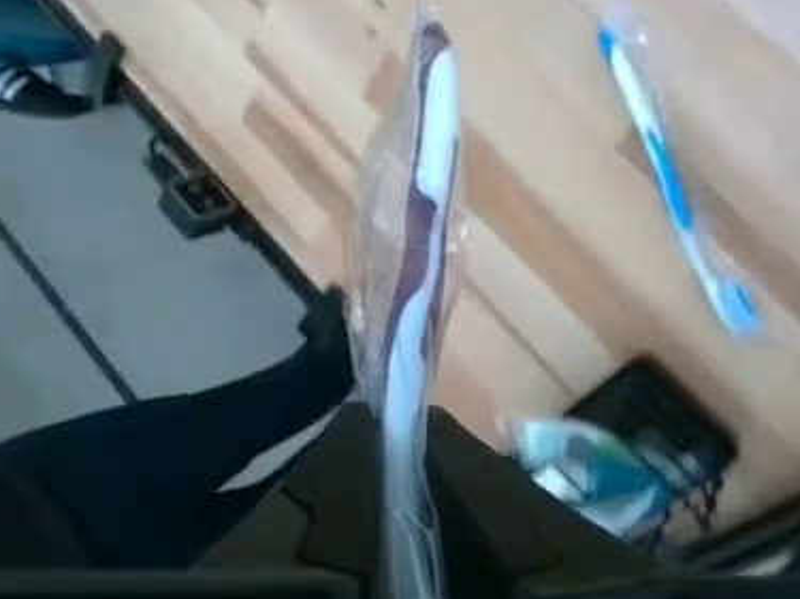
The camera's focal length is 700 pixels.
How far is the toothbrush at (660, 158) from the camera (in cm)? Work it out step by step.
Actual size: about 18.7 cm
Edges: (600, 35), (747, 335)
Size in pixels = sqrt((747 - 600)^2 + (335 - 35)^2) = 334 px
Distance from the camera = focal length * actual size / size in pixels = 700 * 18.7 / 334 = 39.2 cm
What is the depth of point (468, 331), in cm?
49.3
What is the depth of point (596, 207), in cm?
41.6
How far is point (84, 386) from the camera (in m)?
2.368
